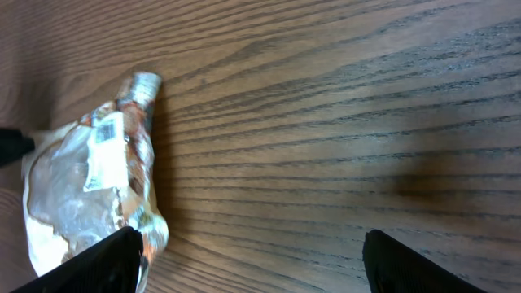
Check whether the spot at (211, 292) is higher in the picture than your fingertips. No.
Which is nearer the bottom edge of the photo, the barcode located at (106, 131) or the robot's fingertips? The robot's fingertips are nearer the bottom of the photo than the barcode located at (106, 131).
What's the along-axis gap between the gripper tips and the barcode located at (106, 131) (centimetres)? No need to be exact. I'd say 9 centimetres.
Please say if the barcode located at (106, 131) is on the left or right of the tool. For the barcode located at (106, 131), it's left.
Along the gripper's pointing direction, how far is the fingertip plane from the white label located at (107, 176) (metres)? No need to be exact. I'd say 0.07 metres.
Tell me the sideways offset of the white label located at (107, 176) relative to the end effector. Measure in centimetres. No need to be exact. That's 10 centimetres left.
